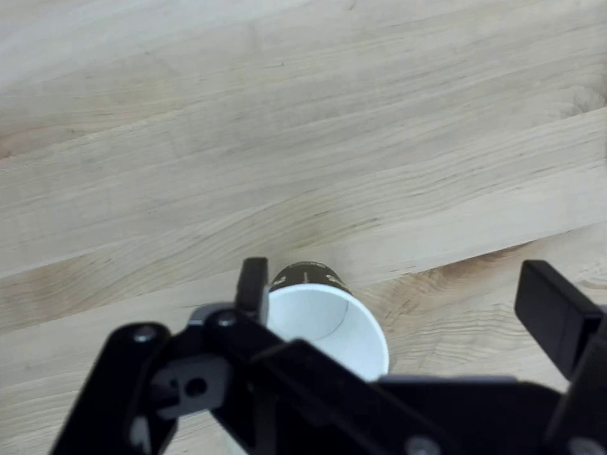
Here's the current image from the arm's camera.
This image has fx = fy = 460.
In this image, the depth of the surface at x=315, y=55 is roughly 33.4cm.
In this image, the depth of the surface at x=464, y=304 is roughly 36.6cm.
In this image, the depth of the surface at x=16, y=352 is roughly 37.1cm.
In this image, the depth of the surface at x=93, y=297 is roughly 36.3cm.
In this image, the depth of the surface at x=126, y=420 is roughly 8.3cm.
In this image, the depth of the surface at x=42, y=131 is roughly 34.2cm.
